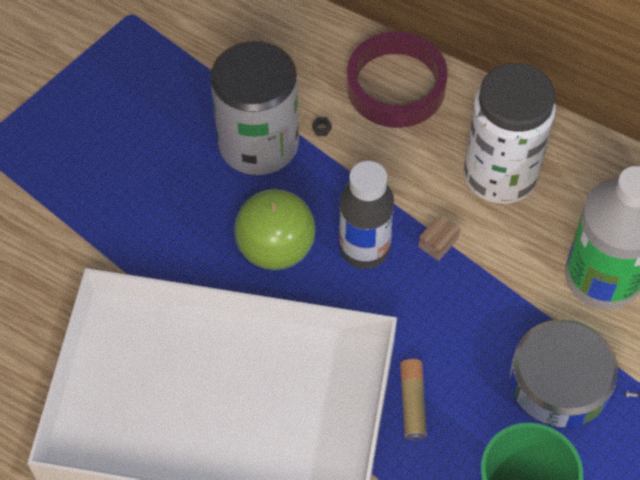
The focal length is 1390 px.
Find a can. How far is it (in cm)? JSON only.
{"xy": [256, 107], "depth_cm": 116.9}
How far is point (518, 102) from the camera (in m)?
1.146
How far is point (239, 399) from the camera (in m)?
1.153
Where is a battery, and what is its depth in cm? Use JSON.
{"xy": [413, 399], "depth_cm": 113.6}
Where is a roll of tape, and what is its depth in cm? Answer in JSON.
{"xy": [400, 47], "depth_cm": 132.1}
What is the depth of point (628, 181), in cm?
108.1
